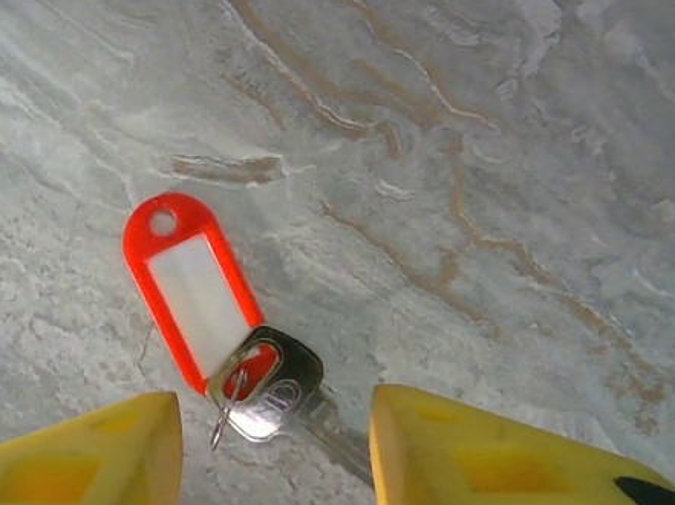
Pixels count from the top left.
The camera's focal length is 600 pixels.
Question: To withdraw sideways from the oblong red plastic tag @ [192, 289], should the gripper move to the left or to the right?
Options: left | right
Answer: right

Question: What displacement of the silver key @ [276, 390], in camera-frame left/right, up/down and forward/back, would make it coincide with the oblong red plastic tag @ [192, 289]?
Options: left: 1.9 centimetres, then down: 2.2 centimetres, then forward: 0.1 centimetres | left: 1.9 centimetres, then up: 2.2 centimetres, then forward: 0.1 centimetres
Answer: left: 1.9 centimetres, then up: 2.2 centimetres, then forward: 0.1 centimetres

